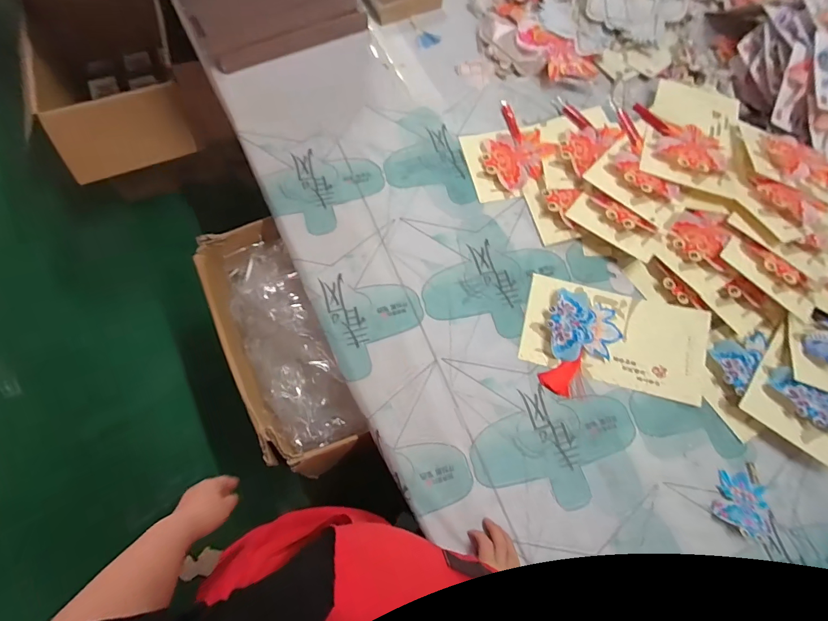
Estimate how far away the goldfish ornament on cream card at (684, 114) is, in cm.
84.9
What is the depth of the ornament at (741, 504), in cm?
65.5
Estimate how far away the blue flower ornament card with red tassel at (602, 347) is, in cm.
72.8
